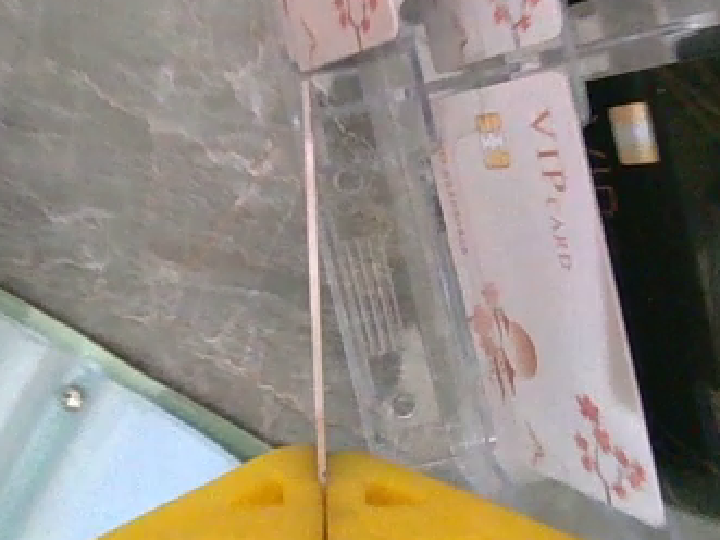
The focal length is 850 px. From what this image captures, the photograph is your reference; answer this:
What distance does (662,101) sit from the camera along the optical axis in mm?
147

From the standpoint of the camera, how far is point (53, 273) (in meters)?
0.228

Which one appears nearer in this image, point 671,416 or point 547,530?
point 547,530

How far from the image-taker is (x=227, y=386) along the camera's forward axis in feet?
0.769

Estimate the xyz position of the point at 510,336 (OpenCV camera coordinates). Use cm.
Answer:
(3.3, 1.4, 19.4)

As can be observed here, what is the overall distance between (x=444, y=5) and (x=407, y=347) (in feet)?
0.309

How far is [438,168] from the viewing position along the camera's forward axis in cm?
19.9

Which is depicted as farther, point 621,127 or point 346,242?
point 346,242

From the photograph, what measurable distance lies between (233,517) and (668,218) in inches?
4.16

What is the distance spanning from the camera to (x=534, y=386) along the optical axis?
7.51 inches

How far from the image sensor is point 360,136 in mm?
222

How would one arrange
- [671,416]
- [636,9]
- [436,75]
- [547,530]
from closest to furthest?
[547,530], [636,9], [671,416], [436,75]

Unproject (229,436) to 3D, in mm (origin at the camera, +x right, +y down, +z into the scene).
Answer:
(-35, 44, 234)

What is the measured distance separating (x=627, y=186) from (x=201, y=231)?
11.4cm

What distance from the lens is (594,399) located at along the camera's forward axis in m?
0.170

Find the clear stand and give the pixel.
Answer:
[383,308]

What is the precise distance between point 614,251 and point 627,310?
12mm

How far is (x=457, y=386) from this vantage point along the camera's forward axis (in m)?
0.234
